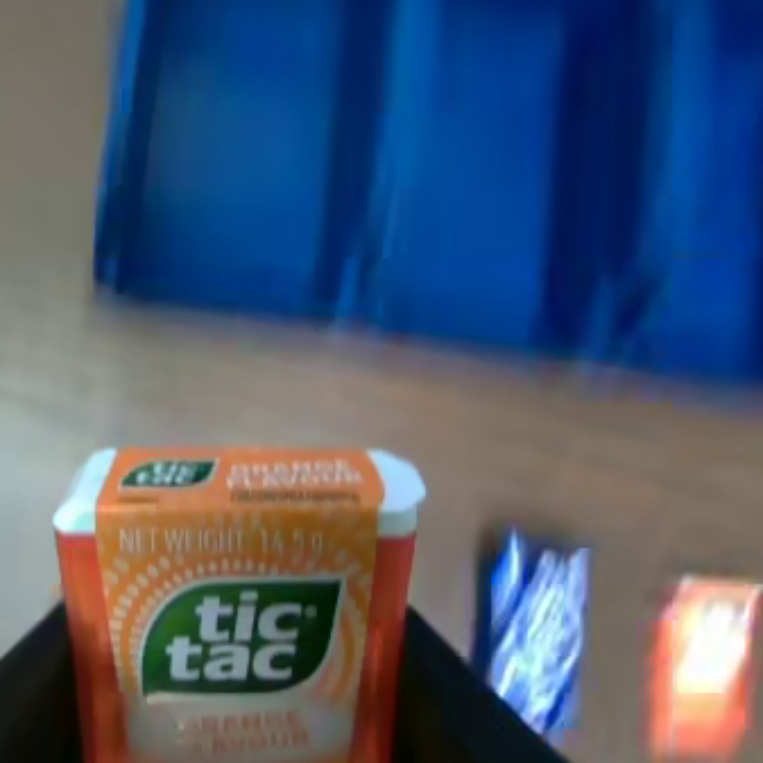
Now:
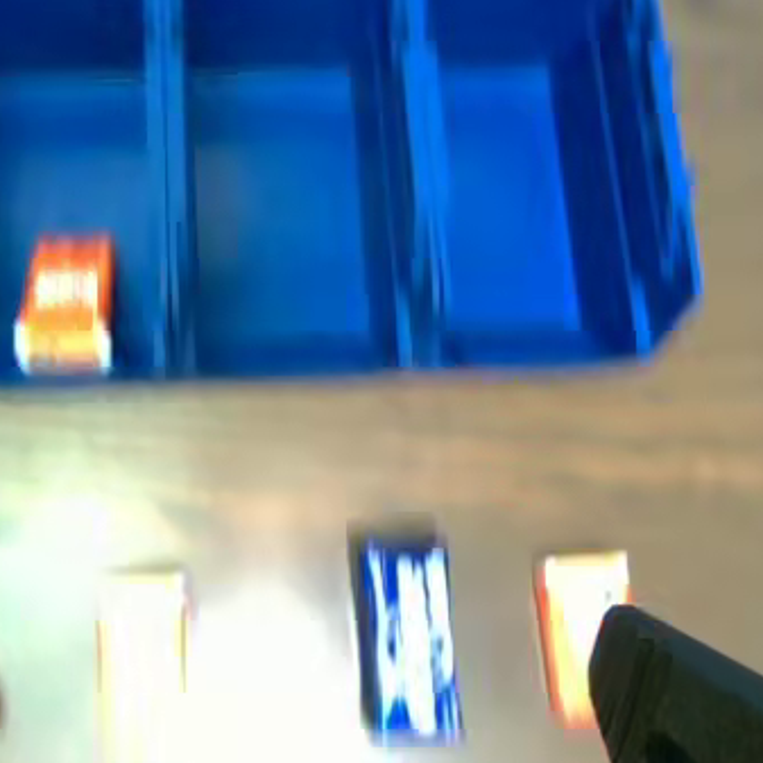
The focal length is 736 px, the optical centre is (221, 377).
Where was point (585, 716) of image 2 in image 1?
[687, 742]
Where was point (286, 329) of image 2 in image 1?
[459, 289]
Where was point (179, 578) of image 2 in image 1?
hidden
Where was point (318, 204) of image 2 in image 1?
[512, 164]
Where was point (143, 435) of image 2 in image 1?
[289, 373]
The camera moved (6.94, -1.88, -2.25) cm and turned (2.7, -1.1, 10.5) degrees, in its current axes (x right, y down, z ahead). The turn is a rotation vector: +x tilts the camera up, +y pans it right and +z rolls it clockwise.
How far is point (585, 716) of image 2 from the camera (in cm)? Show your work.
In image 1: (687, 742)
Lens distortion: small
Corrected for the turn = (687, 742) rotated by (-2.7, 1.1, -10.5) degrees = (782, 695)
Parallax in x = 782 - 585 = 197 px
Pixels from centre = 782 - 221 = 561 px
Depth = (focal length * move right - pixels from centre * move ahead) / parallax = (736 * 6.94 - 561 * (-2.25)) / 197 = (5107.84 - (-1262.25)) / 197 = 6370.09 / 197 = 32.3 cm
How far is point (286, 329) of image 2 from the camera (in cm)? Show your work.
In image 1: (459, 289)
Lens distortion: small
Corrected for the turn = (459, 289) rotated by (-2.7, 1.1, -10.5) degrees = (456, 280)
Parallax in x = 456 - 286 = 170 px
Pixels from centre = 456 - 221 = 235 px
Depth = (focal length * move right - pixels from centre * move ahead) / parallax = (736 * 6.94 - 235 * (-2.25)) / 170 = (5107.84 - (-528.75)) / 170 = 5636.59 / 170 = 33.2 cm
